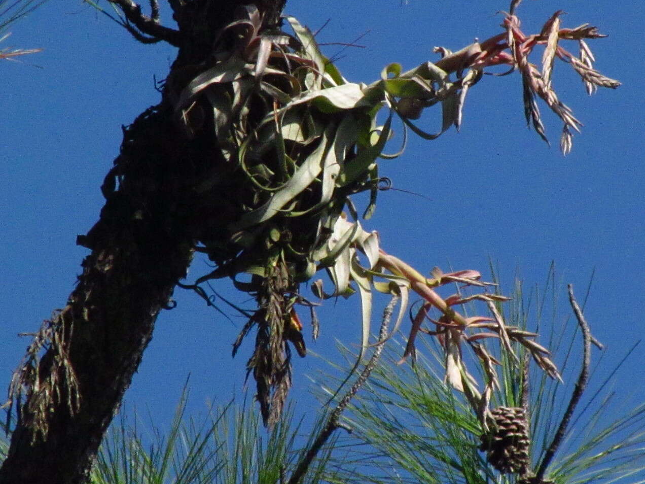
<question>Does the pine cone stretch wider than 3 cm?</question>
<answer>Yep</answer>
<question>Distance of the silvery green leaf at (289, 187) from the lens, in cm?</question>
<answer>That's 161 cm.</answer>
